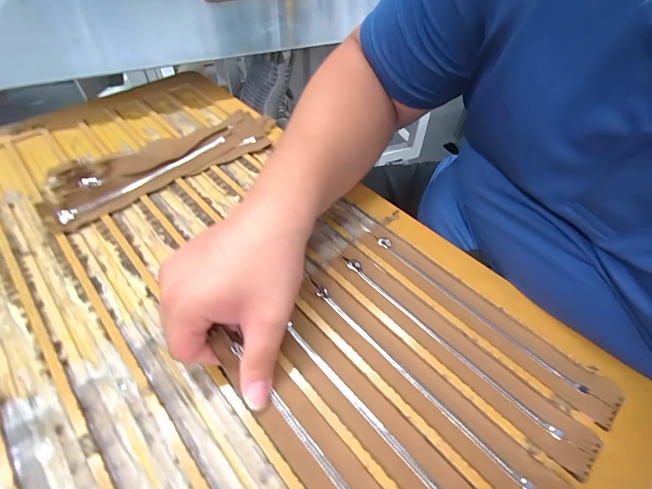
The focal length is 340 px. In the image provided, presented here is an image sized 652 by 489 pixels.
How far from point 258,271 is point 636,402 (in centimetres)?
27.2

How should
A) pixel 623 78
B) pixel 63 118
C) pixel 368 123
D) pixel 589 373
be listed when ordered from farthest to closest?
pixel 63 118 > pixel 368 123 > pixel 589 373 > pixel 623 78

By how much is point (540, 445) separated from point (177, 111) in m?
0.536

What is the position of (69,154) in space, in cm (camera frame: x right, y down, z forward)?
(-30.8, -10.7, 40.7)

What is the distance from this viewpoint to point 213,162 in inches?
15.77

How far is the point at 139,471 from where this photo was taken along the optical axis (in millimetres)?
208

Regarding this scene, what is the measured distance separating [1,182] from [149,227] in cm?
19.0

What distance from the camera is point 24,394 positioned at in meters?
0.236

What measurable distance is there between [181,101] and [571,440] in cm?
56.4

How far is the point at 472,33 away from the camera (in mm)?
247

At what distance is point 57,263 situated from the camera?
1.012 ft

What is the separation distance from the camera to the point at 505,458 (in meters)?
0.216

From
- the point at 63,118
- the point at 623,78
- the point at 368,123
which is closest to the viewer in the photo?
the point at 623,78

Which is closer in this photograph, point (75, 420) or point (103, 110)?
point (75, 420)

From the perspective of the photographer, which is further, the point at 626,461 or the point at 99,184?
the point at 99,184

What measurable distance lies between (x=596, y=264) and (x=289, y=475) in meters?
0.247

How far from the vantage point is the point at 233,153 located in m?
0.411

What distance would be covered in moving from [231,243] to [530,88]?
0.715 ft

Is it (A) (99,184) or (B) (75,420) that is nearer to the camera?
(B) (75,420)

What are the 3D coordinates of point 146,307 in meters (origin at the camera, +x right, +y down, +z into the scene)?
(-0.149, 0.052, 0.283)

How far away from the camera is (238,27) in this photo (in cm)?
52.7

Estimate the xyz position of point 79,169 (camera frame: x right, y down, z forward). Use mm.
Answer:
(-244, -74, 335)

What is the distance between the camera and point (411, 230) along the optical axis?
13.15 inches
